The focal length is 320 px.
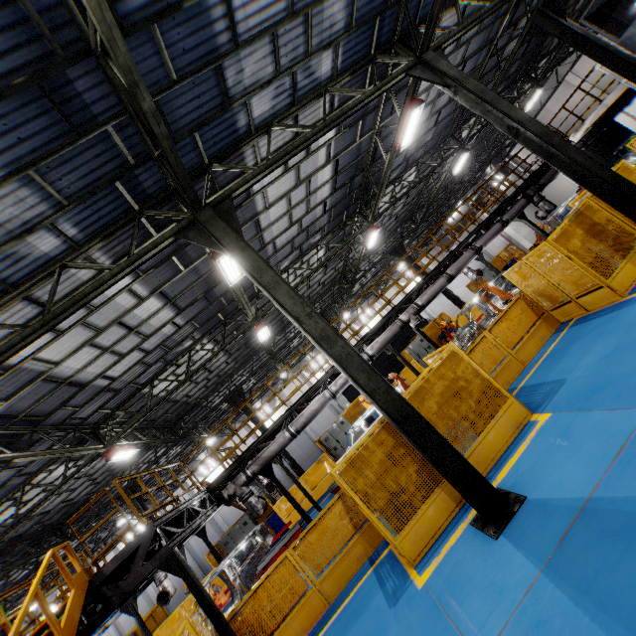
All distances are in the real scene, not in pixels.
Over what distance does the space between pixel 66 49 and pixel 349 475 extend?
27.4 feet

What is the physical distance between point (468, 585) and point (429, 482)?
1.93m

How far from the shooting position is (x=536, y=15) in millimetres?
12055

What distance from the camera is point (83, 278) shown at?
24.3ft

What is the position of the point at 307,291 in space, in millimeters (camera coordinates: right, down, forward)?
(-668, -1686, 20359)

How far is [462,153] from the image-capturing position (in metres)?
18.0

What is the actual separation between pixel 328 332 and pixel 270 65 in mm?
5971

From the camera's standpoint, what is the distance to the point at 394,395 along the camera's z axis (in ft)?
18.8

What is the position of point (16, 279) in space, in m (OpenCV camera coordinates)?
(-5.96, -0.76, 6.28)

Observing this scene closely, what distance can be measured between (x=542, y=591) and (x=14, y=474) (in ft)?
50.6

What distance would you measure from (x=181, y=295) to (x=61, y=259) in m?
4.07

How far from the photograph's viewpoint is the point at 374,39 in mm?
8492

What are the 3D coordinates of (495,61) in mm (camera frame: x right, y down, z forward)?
(8668, -12553, 15539)

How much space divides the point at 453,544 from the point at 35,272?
9.53m

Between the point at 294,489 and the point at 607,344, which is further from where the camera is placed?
the point at 294,489

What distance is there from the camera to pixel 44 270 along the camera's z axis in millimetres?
6512

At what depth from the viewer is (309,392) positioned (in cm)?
1233

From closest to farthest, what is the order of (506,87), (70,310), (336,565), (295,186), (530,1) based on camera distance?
(70,310) < (336,565) < (295,186) < (530,1) < (506,87)

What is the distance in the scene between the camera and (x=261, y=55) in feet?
21.7

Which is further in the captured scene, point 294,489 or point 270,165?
point 294,489

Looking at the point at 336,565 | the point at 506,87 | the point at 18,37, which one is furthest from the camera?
the point at 506,87

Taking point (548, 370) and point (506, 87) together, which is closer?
point (548, 370)

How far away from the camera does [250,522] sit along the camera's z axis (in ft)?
60.5
